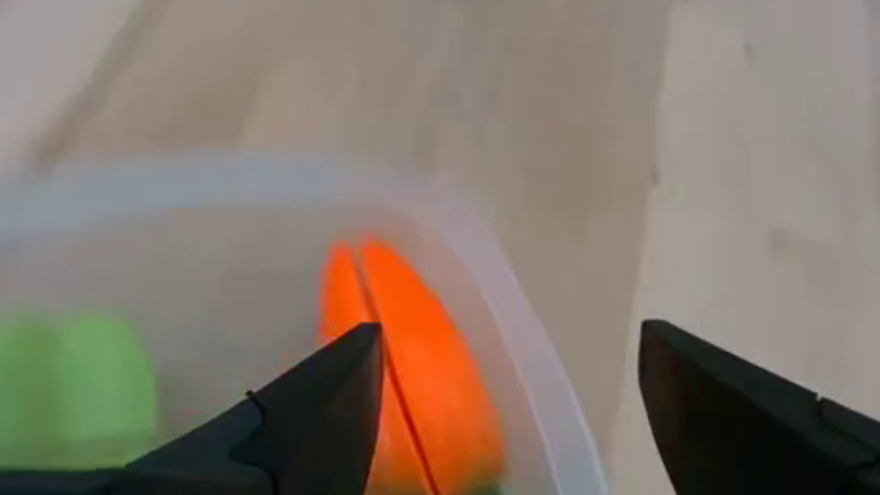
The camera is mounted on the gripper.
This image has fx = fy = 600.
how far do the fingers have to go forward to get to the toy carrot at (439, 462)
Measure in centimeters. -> around 0.7 cm
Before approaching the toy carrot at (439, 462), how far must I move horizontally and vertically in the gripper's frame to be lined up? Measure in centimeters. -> 1.3 cm left, 3.4 cm down
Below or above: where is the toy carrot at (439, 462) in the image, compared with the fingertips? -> below
